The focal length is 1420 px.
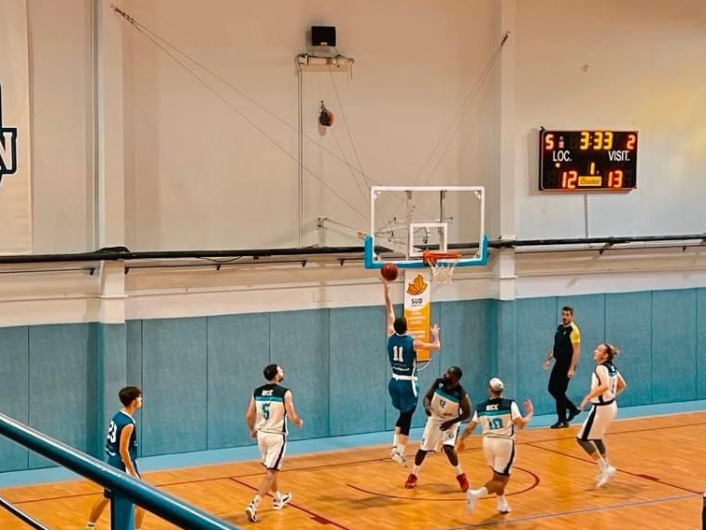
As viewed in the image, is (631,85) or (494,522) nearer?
(494,522)

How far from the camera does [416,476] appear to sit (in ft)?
63.9

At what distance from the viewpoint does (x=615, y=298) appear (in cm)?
2563

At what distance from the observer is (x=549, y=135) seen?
24257mm

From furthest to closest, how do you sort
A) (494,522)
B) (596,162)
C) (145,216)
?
(596,162) → (145,216) → (494,522)

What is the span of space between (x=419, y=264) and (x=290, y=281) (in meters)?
2.06

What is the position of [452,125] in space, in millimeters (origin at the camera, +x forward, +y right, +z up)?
(23767, 1676, 2345)

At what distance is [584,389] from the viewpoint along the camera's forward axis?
25.4 meters

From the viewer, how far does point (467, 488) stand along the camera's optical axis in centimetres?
1806

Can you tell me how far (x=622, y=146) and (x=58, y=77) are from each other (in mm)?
10296

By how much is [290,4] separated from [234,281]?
14.5 ft

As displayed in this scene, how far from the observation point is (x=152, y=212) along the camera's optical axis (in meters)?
21.2

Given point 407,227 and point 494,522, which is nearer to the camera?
point 494,522

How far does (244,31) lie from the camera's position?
21686mm

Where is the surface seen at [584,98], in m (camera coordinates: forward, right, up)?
(25.01, 4.11, 2.96)

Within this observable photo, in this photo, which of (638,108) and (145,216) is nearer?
(145,216)

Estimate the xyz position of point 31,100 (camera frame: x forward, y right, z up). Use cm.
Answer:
(2019, -454, 233)

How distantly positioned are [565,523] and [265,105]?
834 centimetres

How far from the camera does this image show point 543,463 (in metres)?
20.9

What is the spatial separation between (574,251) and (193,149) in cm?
745

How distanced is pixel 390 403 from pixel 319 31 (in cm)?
619

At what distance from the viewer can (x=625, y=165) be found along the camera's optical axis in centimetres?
2537

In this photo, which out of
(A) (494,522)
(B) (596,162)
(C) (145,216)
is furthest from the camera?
(B) (596,162)
